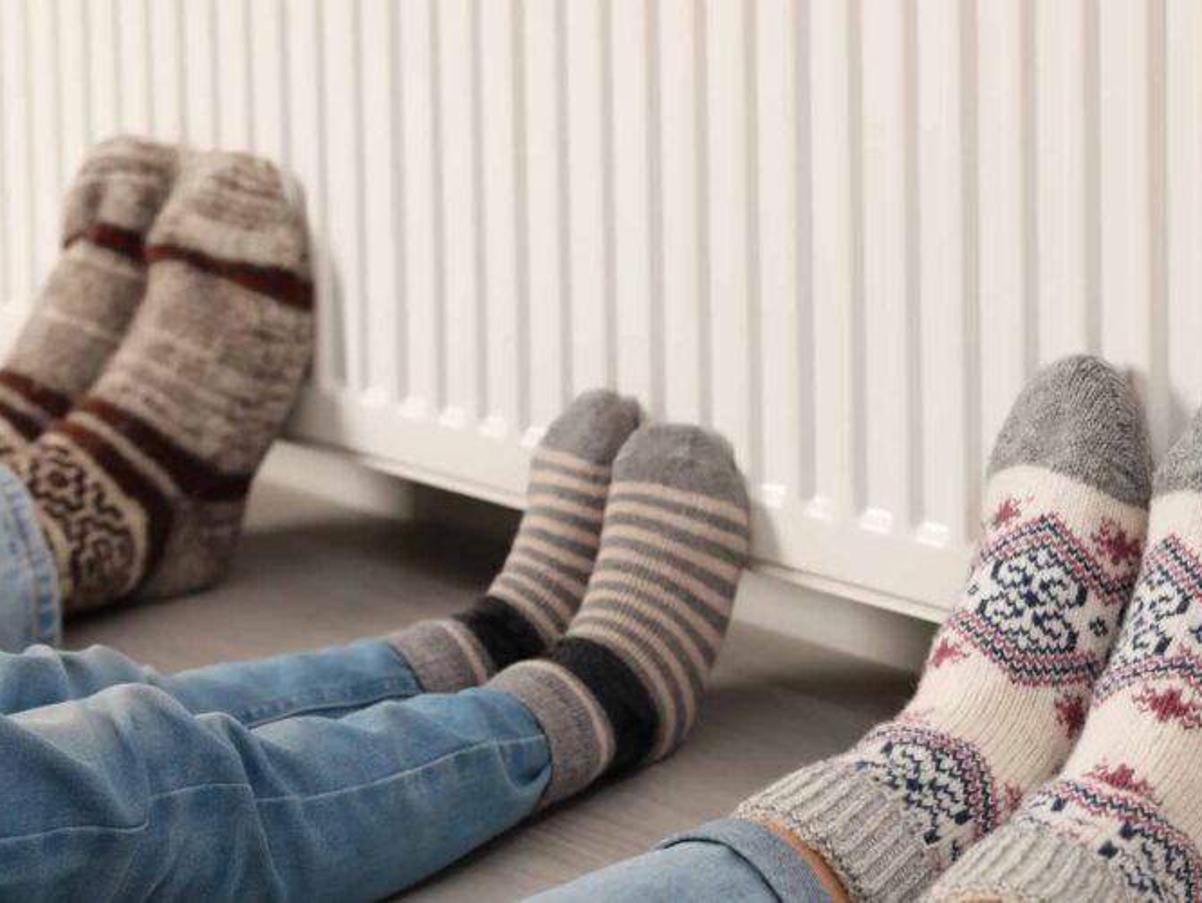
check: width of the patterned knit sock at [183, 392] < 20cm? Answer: Yes.
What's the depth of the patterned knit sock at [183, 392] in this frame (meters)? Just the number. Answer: 1.634
